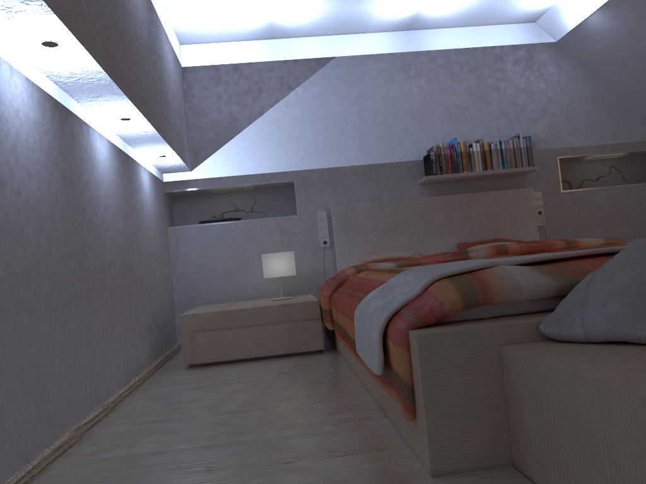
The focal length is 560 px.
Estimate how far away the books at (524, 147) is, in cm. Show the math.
Opposite edges: (518, 133), (534, 165)
Real size ≈ 29.2 cm
Apparent size = √((534 - 518)² + (165 - 133)²) = 36 px
Distance from the camera = focal length · real size / apparent size = 560 · 29.2 / 36 = 454.2 cm
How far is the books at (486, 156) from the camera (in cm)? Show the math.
Opposite edges: (481, 139), (481, 170)
Real size ≈ 24.6 cm
Apparent size = 170 - 139 = 31 px
Distance from the camera = focal length · real size / apparent size = 560 · 24.6 / 31 = 444.4 cm
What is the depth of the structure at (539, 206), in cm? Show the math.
Opposite edges: (537, 191), (542, 226)
Real size ≈ 29.5 cm
Apparent size = √((542 - 537)² + (226 - 191)²) = 35 px
Distance from the camera = focal length · real size / apparent size = 560 · 29.5 / 35 = 472.0 cm
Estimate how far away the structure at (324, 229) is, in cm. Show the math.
Opposite edges: (322, 211), (325, 247)
Real size ≈ 29.2 cm
Apparent size = √((325 - 322)² + (247 - 211)²) = 36 px
Distance from the camera = focal length · real size / apparent size = 560 · 29.2 / 36 = 454.2 cm
